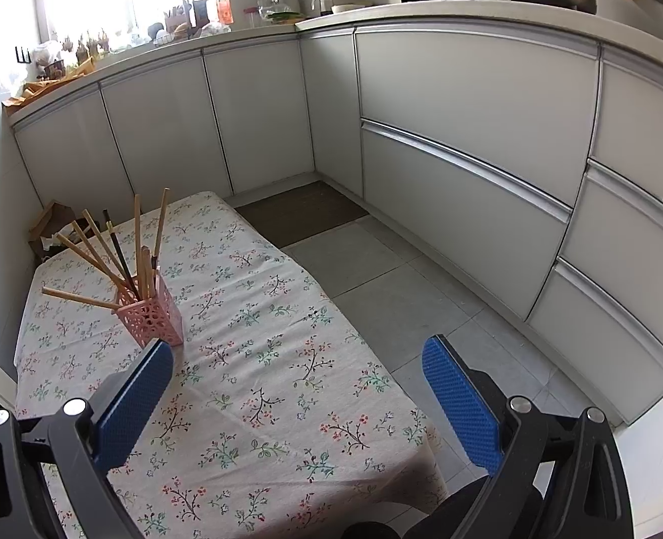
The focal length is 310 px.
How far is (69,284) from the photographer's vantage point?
1.741ft

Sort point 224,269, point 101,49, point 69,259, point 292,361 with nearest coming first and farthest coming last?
point 292,361, point 224,269, point 69,259, point 101,49

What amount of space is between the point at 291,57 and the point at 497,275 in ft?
3.607

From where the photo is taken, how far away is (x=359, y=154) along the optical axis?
1063mm

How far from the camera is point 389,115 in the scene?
829mm

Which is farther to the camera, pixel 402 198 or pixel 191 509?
pixel 402 198

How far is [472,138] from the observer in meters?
0.622

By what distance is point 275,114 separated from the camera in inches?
45.90

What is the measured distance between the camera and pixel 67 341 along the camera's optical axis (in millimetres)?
412

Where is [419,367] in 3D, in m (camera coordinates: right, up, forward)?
(0.221, -0.241, 0.723)

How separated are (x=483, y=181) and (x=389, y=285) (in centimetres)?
42.8

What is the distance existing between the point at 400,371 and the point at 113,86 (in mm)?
1292

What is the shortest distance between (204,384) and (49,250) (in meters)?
0.793

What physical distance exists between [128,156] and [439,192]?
1088mm

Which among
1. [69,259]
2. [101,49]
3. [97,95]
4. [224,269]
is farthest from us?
[101,49]

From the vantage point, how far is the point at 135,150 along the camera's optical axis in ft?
3.068

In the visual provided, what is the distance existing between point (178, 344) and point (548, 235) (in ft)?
2.390

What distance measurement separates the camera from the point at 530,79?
1.369 ft

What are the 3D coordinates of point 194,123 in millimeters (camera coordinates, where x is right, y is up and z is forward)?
(-514, 559, 1009)

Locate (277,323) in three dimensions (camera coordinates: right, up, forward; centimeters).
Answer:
(-7.9, -8.0, 44.9)

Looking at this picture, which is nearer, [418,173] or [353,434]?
[353,434]

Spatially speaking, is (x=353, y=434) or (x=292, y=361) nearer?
(x=353, y=434)

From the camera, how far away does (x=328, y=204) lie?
1.327m
